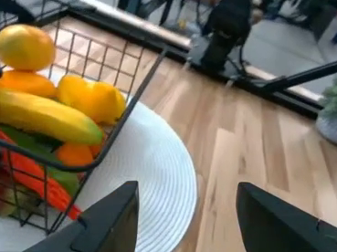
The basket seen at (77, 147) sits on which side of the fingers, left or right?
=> I'm going with left.
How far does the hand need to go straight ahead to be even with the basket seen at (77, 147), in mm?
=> 211 mm along the approach axis.
